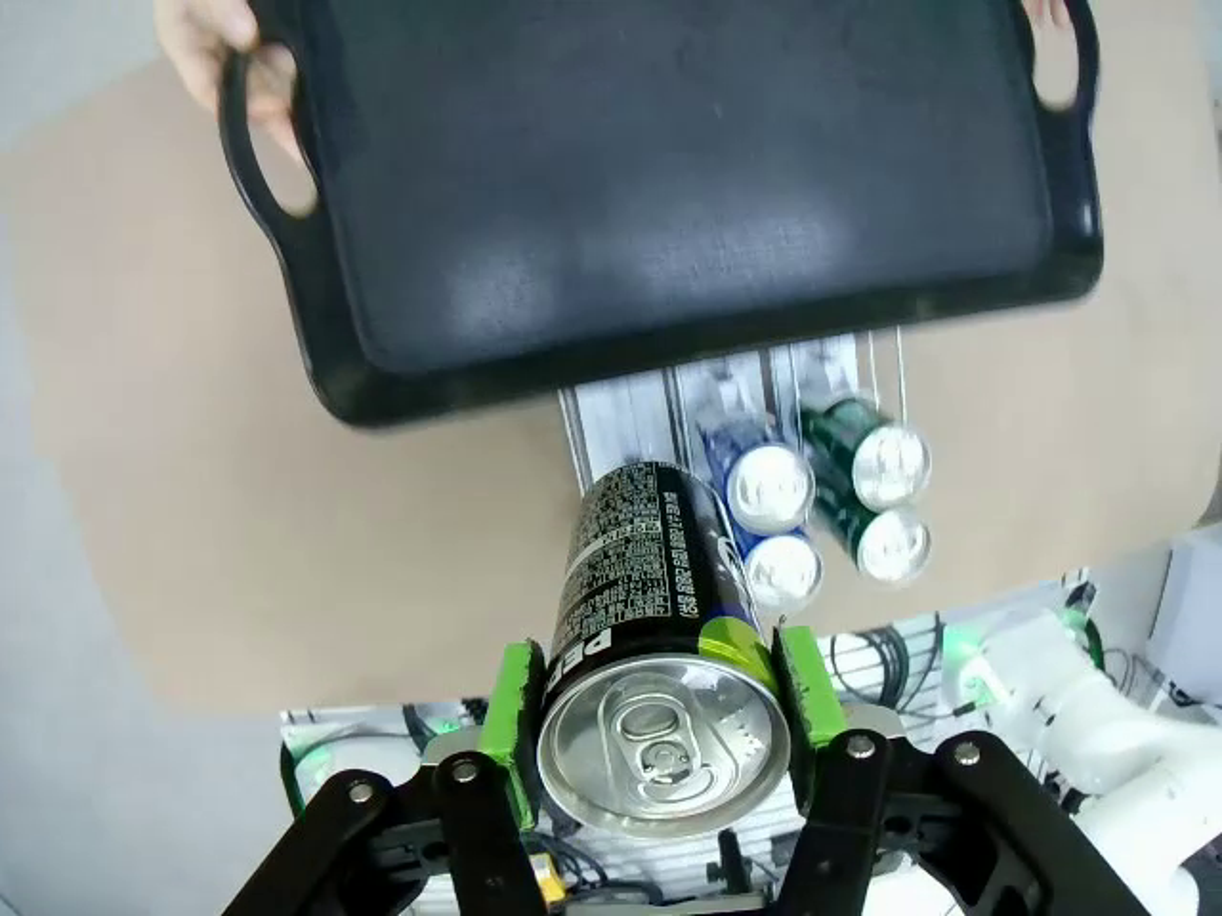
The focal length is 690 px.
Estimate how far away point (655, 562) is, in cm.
15.4
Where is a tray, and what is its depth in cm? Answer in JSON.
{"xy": [575, 191], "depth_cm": 28.6}
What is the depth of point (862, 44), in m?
0.27
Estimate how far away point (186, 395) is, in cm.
49.8
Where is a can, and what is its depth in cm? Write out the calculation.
Position in the image: (884, 457)
Opposite edges: (839, 469), (893, 420)
Apparent span = √((893 - 839)² + (469 - 420)²) = 73 px
Real span ≈ 4.4 cm
Depth = focal length · real span / apparent span = 690 · 4.4 / 73 = 41.6 cm
